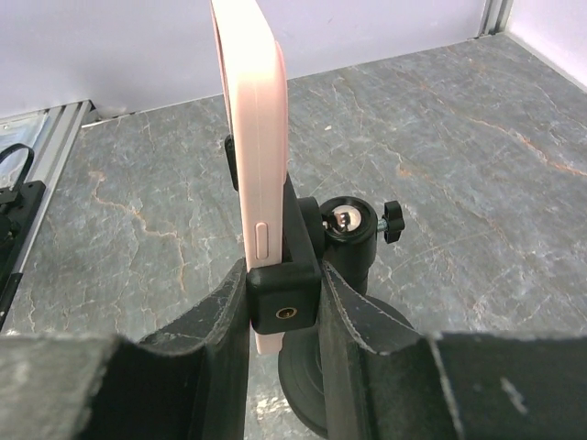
The point at [154, 127] sits 0.539 m from the camera.
Out of the point at [355, 126] and the point at [418, 189], the one further from the camera is the point at [355, 126].
Comparing the point at [271, 321] and the point at [389, 121], the smaller distance from the camera belongs to the point at [271, 321].
